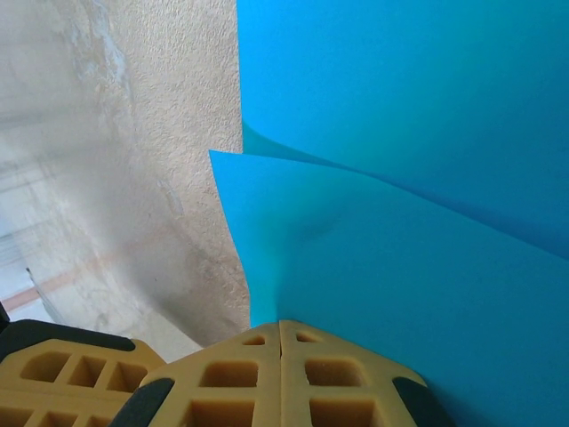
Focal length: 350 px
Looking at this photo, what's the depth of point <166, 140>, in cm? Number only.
9.8
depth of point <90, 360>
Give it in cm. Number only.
11.0
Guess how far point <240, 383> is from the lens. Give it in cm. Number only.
7.2
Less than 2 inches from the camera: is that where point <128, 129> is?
No
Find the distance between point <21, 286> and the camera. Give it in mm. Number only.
612
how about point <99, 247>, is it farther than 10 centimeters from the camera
Yes
